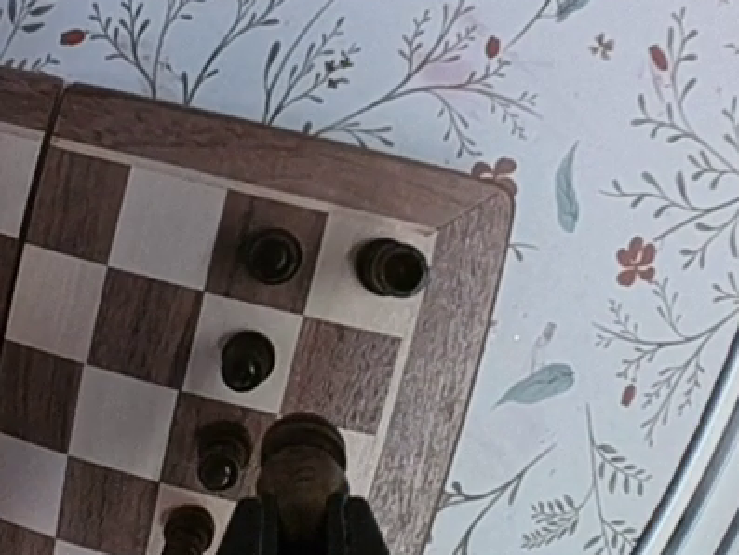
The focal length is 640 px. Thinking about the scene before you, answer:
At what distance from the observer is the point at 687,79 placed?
0.223 metres

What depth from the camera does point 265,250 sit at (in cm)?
17.4

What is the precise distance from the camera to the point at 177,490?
181 mm

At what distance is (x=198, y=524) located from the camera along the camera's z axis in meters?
0.178

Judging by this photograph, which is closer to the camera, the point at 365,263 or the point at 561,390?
the point at 365,263

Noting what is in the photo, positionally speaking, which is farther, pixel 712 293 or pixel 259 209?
pixel 712 293

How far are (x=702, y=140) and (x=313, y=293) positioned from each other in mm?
164

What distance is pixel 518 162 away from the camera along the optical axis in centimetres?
21.5

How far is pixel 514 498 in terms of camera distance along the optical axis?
220mm

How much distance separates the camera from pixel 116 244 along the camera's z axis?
0.175 metres

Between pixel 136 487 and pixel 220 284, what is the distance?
69 mm

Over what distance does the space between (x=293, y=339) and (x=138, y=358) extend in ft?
0.151

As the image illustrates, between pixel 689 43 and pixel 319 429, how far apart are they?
0.211 m

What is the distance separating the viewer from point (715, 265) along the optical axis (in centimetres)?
22.7

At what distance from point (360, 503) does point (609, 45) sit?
19.6 centimetres

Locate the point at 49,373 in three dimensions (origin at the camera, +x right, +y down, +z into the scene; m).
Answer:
(-0.096, 0.031, 0.174)

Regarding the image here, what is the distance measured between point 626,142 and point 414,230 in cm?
9.6

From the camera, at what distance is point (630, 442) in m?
0.225

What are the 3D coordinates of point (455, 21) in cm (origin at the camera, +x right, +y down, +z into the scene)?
(3.2, -8.9, 21.0)

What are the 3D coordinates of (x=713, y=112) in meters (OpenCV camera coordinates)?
(0.140, -0.061, 0.225)

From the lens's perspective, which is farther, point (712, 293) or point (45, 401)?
point (712, 293)
